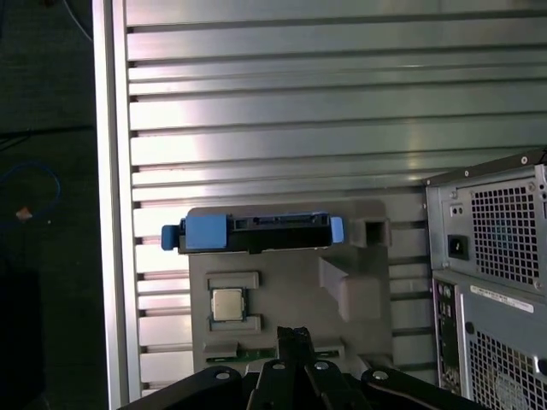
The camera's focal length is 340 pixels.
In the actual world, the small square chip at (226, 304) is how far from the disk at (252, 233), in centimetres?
15.9 centimetres
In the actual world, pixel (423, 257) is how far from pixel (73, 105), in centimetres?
127.7 centimetres
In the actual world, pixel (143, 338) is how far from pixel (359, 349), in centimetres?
23.7 centimetres
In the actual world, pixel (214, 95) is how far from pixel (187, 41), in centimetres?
6.9 centimetres
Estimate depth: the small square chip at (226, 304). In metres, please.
0.351 metres
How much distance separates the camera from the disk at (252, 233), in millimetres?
220 millimetres
